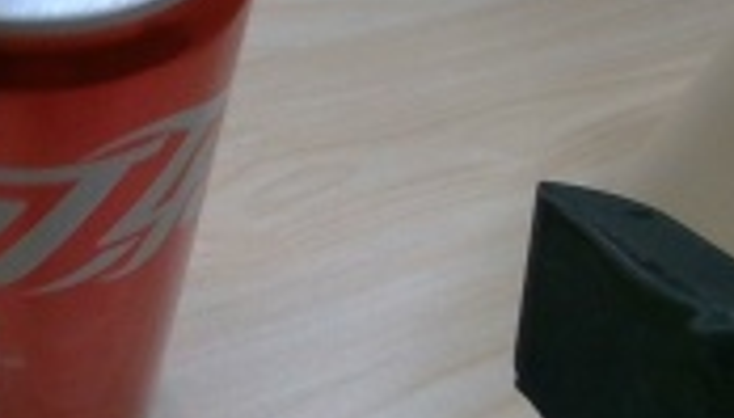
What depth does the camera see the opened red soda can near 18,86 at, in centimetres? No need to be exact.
Roughly 9 cm from the viewpoint.
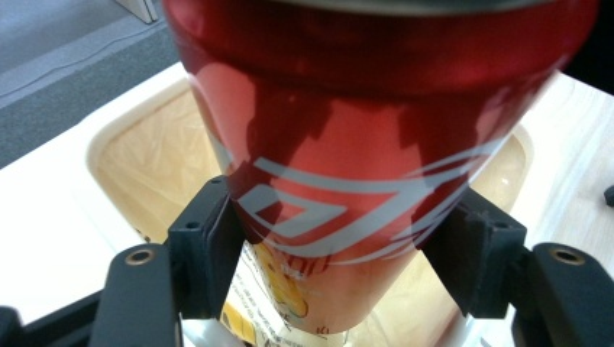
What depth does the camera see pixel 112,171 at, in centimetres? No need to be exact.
Roughly 14 cm from the viewpoint.
